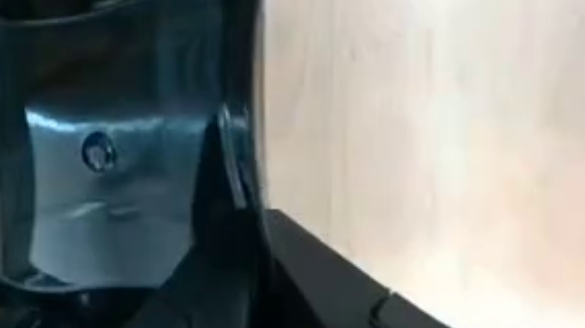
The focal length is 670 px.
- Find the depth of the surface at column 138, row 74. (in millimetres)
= 124
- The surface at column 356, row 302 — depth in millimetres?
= 75
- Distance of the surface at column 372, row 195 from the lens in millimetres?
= 157
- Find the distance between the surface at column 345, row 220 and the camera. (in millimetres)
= 158
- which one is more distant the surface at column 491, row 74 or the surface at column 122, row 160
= surface at column 491, row 74
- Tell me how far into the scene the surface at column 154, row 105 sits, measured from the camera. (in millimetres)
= 125
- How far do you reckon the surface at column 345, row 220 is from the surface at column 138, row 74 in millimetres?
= 61
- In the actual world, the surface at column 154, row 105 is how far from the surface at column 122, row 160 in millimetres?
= 13
